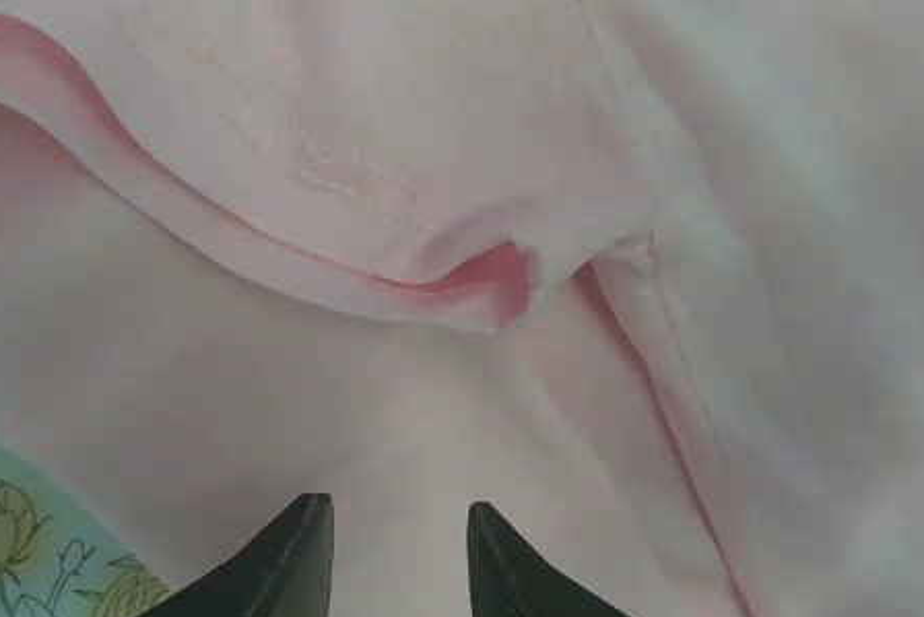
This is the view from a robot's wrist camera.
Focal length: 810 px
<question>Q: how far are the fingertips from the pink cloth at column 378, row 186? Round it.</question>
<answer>7 cm.</answer>
